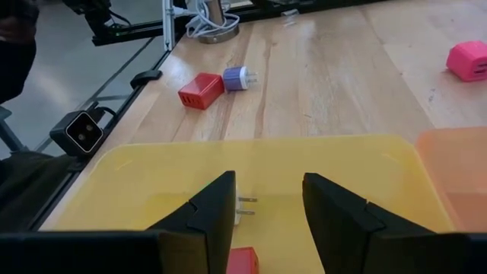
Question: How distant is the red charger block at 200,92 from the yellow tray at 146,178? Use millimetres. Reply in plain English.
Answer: About 150 millimeters apart.

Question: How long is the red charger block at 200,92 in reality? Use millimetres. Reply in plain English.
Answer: 67 millimeters end to end.

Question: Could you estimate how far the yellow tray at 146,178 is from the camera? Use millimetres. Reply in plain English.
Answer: I'd estimate 245 millimeters.

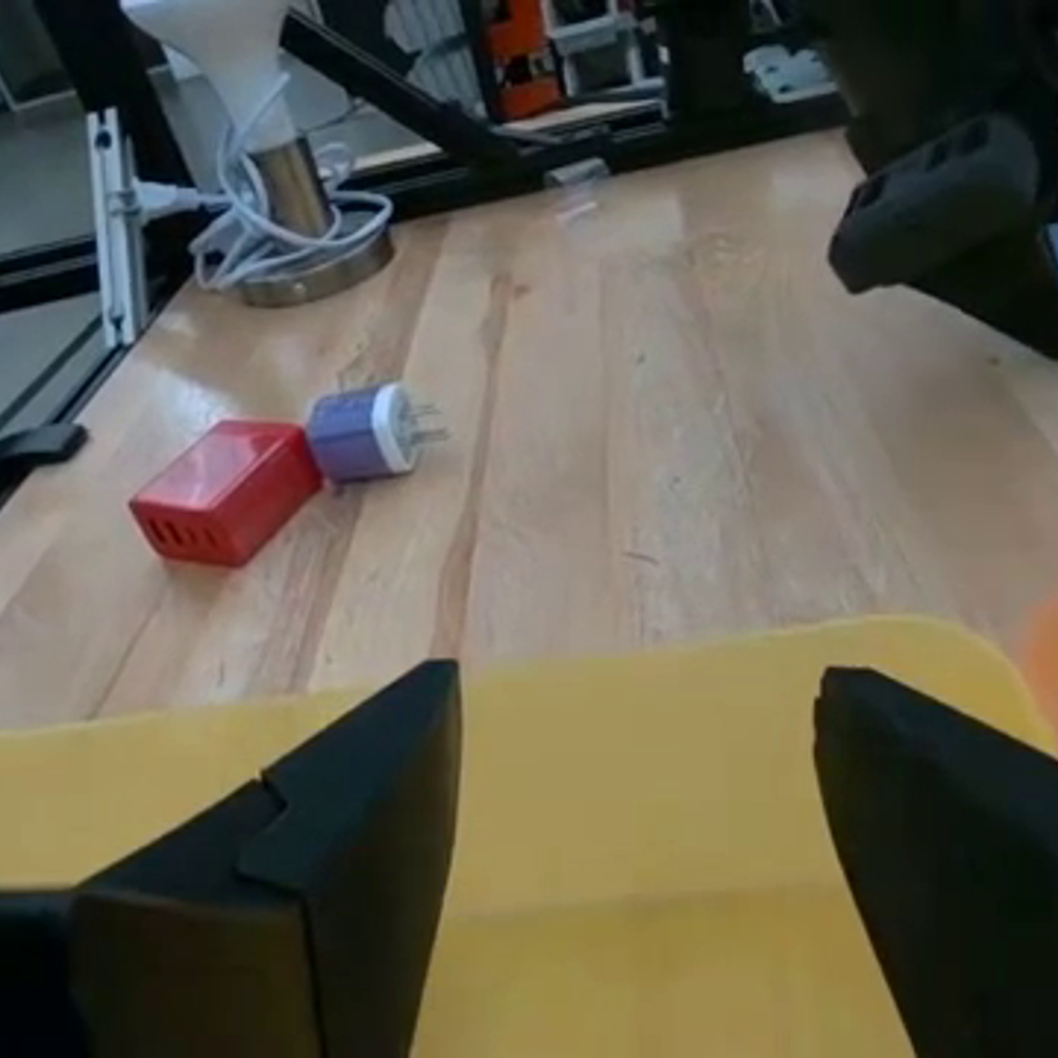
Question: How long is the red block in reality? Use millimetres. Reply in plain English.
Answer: 68 millimeters end to end.

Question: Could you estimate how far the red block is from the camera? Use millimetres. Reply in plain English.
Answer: I'd estimate 336 millimeters.

